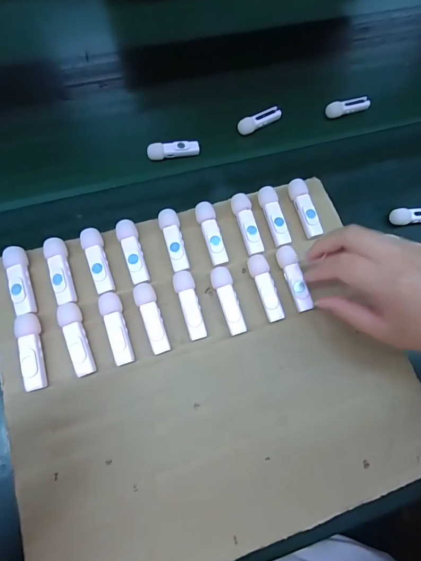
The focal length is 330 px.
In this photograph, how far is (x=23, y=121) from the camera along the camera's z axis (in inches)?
28.87

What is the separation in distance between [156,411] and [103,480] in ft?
0.211

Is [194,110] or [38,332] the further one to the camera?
[194,110]

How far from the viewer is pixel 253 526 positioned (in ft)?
0.864

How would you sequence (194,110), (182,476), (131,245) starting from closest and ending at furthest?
(182,476)
(131,245)
(194,110)

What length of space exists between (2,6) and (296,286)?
0.747 m

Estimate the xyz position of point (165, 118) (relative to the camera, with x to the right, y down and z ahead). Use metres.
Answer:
(-0.067, -0.237, 0.485)

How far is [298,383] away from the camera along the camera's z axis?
0.301 meters

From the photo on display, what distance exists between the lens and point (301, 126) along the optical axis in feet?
1.466

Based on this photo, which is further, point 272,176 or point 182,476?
point 272,176

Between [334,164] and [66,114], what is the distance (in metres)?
0.629

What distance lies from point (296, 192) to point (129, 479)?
304mm

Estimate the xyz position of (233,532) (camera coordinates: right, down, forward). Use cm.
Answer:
(1.8, 19.6, 26.1)

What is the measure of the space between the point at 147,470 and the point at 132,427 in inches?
1.39

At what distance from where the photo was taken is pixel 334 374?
30.6 cm

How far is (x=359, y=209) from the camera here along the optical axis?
40.4cm

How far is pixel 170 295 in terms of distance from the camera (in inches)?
12.46

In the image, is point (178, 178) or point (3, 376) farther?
point (178, 178)

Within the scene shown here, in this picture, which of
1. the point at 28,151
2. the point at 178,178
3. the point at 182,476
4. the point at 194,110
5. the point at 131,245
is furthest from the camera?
the point at 28,151

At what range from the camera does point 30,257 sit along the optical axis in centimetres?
31.5

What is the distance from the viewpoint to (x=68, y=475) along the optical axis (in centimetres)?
26.7

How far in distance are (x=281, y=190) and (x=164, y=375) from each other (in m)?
0.223

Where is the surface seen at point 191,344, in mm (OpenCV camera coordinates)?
(-18, 58, 302)
